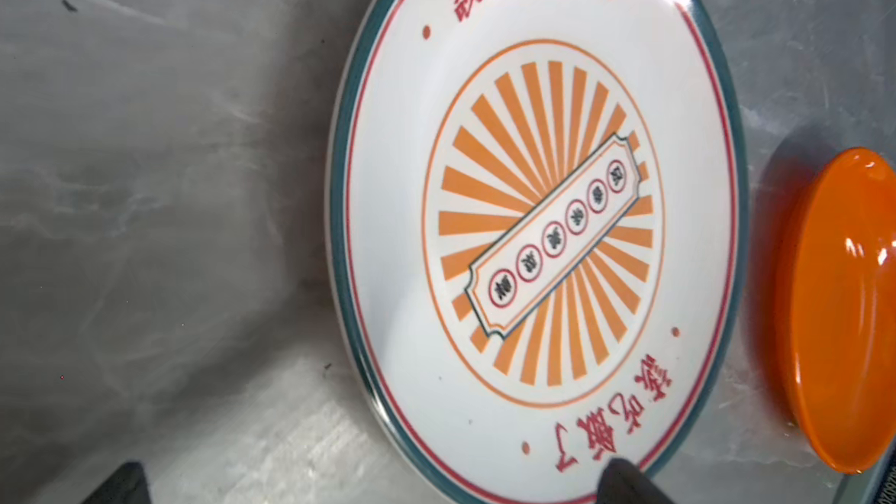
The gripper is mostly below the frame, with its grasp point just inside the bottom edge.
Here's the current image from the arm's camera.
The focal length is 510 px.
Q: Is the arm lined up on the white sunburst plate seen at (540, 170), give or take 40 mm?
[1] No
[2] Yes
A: 1
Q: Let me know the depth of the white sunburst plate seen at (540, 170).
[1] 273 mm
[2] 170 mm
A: 2
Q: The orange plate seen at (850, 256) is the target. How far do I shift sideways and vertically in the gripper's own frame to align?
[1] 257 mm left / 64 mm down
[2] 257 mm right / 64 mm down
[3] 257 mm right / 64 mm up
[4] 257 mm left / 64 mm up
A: 2
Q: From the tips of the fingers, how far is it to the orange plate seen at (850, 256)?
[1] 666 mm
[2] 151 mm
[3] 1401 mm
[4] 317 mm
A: 4
